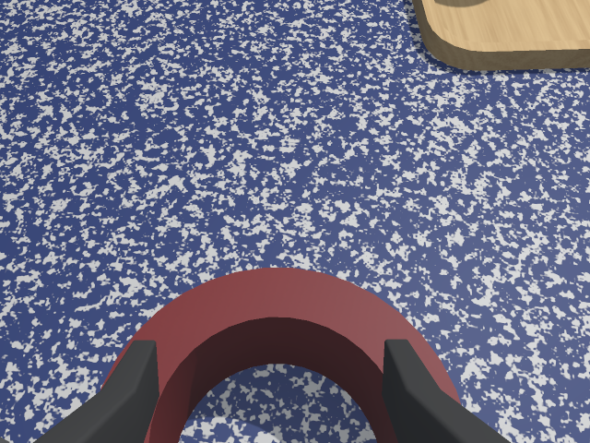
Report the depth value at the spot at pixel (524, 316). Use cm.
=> I'd estimate 24.2 cm.
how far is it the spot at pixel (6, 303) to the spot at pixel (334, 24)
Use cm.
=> Looks like 23.4 cm.
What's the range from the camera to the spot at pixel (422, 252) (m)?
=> 0.257 m, roughly.
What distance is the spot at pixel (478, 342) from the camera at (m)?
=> Close to 0.235 m.
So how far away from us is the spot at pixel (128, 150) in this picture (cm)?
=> 28.4 cm or so.
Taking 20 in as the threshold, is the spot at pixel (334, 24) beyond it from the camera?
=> no
